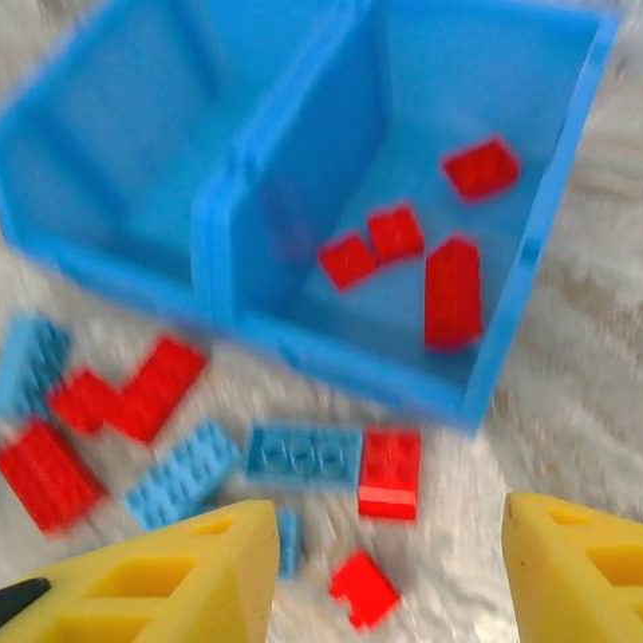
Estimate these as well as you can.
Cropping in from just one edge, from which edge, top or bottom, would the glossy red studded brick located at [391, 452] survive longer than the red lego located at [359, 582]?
Bottom

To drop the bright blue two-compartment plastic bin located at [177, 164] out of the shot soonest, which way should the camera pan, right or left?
Right

